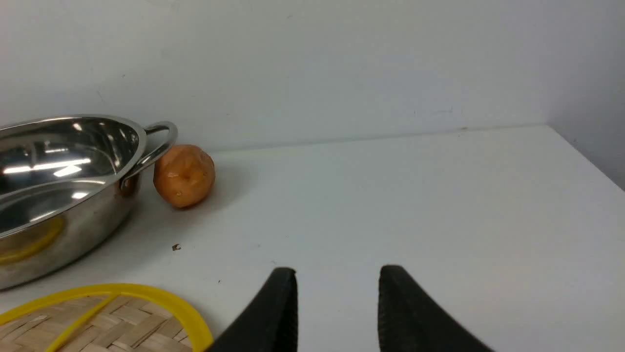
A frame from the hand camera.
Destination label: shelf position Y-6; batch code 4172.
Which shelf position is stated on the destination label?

The stated shelf position is Y-6.

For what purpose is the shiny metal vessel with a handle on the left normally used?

Holding or preparing food

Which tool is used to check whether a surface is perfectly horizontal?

A spirit level

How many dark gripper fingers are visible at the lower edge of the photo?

Two dark gripper fingers are visible.

Compared with the bare white table at 439,195, is the spot at 122,318 closer to the camera? Yes or no?

yes

In this picture, how far from the camera is the point at 328,29? A rough figure will do.

about 50 cm

Of the point at 252,129 and the point at 276,193, which lies nearer to the camera?

the point at 276,193

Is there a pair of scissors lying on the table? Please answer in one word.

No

